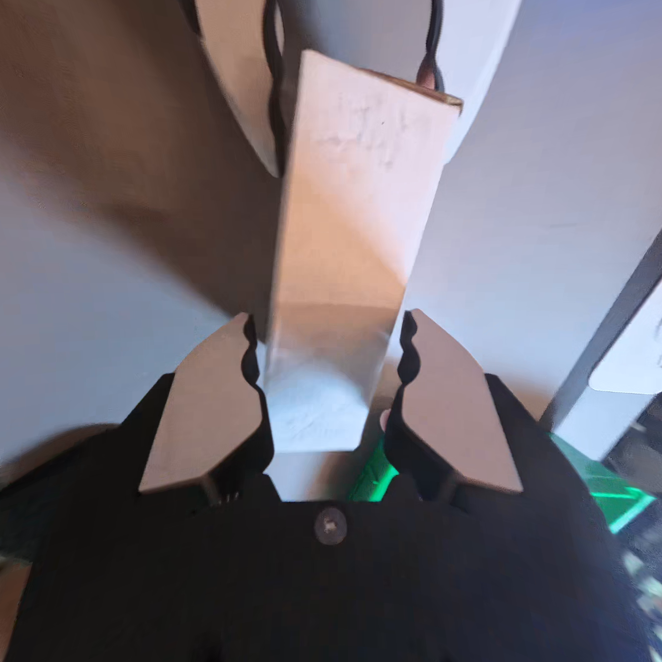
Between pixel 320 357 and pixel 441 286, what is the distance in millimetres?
168

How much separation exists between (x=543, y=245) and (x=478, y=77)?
20.4 cm

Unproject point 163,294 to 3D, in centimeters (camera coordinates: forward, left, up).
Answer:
(19.6, 11.8, 2.6)

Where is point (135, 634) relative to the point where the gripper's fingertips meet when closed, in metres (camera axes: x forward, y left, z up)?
(-0.106, 0.026, -0.050)

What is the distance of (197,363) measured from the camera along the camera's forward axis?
0.093 metres

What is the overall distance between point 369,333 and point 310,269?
0.123 feet

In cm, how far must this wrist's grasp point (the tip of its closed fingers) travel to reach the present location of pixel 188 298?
11.9

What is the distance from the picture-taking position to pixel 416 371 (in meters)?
0.093

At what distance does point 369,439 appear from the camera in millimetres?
313

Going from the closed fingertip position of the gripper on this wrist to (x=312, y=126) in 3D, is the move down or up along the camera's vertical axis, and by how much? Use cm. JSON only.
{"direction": "up", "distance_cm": 5.3}

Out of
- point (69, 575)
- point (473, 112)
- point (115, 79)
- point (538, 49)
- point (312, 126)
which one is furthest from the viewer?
point (538, 49)

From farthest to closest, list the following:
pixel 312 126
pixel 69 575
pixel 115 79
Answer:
pixel 115 79, pixel 312 126, pixel 69 575

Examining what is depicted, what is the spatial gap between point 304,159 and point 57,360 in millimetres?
232

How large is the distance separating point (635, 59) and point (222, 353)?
336mm

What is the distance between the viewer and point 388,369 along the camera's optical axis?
0.894 feet

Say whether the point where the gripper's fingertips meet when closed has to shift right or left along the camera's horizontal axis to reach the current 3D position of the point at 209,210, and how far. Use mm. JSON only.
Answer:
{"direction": "left", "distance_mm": 78}

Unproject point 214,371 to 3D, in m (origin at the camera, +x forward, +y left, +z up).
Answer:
(0.090, 0.038, -0.013)

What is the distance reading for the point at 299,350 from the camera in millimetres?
116

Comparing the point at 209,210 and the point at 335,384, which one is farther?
the point at 209,210

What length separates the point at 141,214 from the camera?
0.173 meters

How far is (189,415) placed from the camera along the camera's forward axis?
75 millimetres

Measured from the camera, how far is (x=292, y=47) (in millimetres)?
155

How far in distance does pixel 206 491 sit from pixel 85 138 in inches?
7.84

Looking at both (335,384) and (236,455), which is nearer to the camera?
(236,455)

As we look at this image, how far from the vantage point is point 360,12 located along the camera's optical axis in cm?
15.4

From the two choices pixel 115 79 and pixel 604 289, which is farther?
pixel 604 289

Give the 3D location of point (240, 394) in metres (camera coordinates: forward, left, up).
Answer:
(0.081, 0.027, -0.019)
